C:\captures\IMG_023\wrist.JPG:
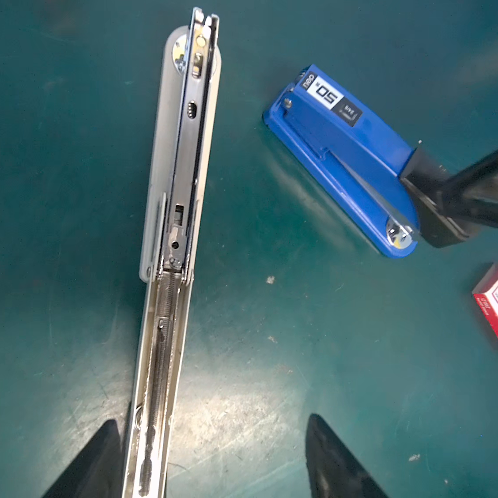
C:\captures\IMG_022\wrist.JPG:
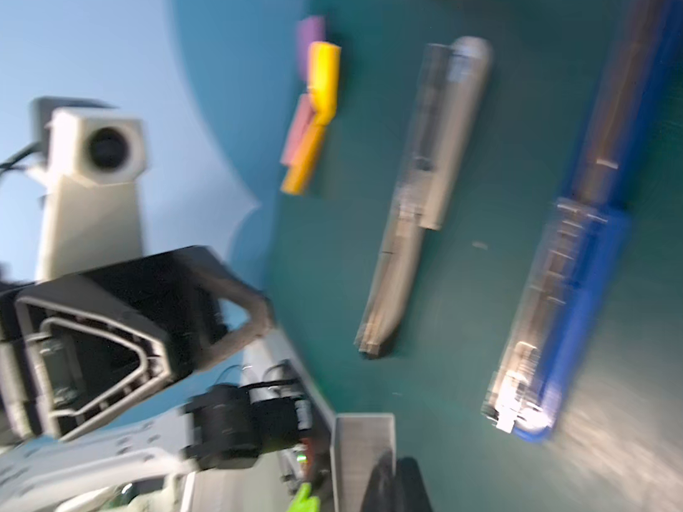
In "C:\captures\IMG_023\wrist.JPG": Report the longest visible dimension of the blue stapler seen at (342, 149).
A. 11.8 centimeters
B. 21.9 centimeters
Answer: A. 11.8 centimeters
